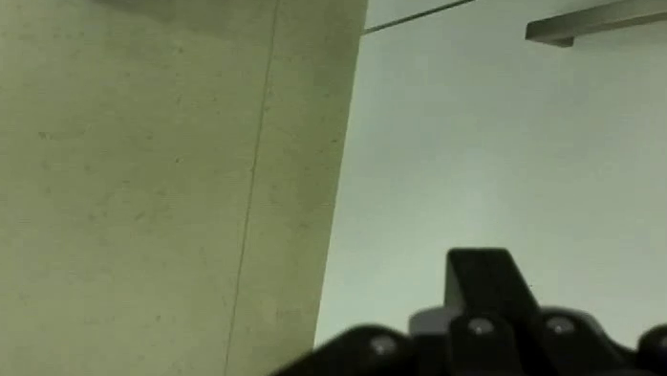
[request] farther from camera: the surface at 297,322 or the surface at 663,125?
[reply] surface at 297,322
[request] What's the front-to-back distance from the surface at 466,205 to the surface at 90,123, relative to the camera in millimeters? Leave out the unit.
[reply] 297
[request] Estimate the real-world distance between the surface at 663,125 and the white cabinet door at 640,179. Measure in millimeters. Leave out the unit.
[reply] 36
